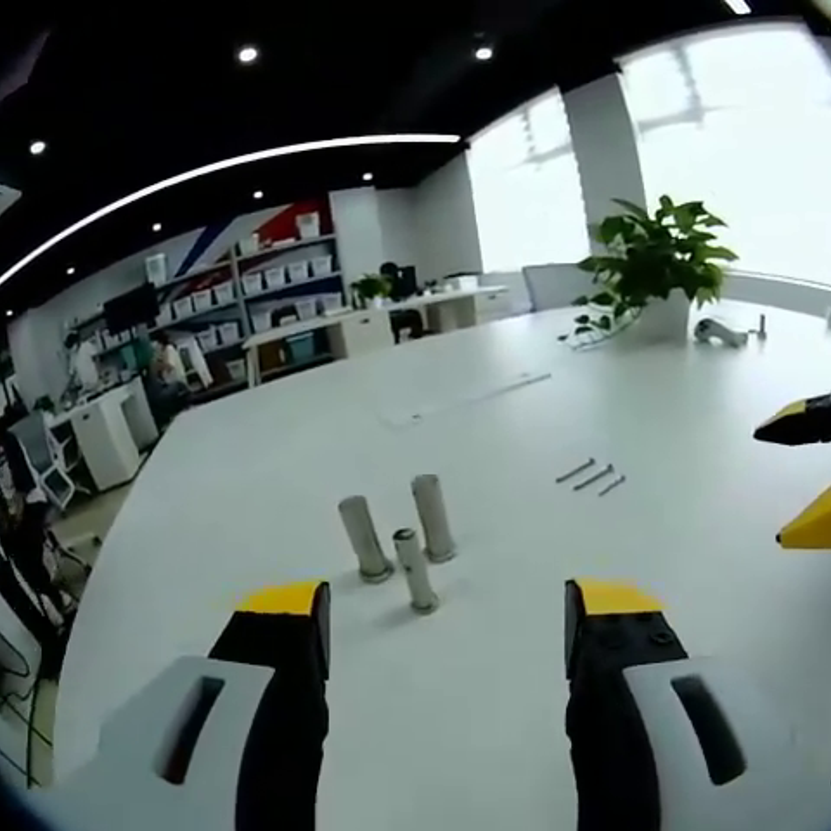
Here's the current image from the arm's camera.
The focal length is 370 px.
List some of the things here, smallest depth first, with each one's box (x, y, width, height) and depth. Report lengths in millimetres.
- gray metal cylinder: [393, 528, 45, 87], 202 mm
- gray metal cylinder: [412, 474, 43, 90], 238 mm
- gray metal cylinder: [339, 495, 56, 88], 242 mm
- green potted plant: [571, 196, 167, 145], 684 mm
- white cabinet: [329, 310, 64, 48], 2820 mm
- green potted plant: [351, 274, 40, 34], 3184 mm
- white storage bin: [242, 272, 21, 24], 4266 mm
- white storage bin: [265, 267, 21, 22], 4363 mm
- white storage bin: [312, 254, 20, 23], 4653 mm
- white storage bin: [294, 298, 23, 22], 4695 mm

